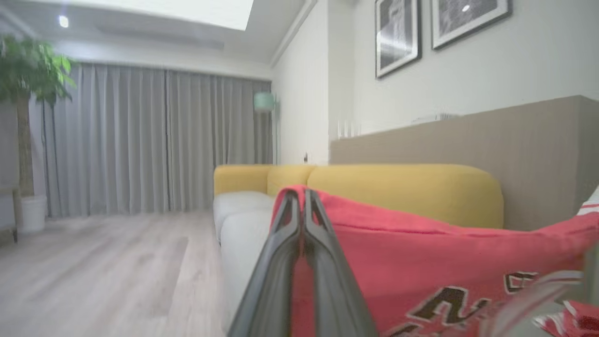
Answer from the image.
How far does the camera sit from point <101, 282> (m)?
approximately 1.276 meters

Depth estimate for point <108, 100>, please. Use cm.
approximately 291.6 centimeters

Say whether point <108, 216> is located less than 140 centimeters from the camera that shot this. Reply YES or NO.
NO

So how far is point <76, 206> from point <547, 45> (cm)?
approximately 445.7 centimeters

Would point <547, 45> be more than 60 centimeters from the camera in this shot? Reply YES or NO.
YES

